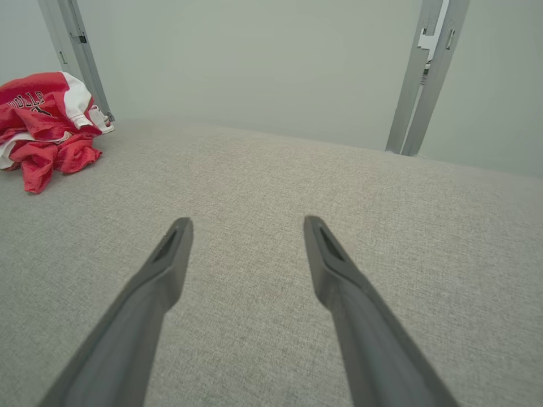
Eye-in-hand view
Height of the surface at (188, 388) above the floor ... 0 mm
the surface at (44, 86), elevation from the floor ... 95 mm
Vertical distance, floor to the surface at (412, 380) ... 128 mm
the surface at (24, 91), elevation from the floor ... 93 mm
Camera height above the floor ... 193 mm
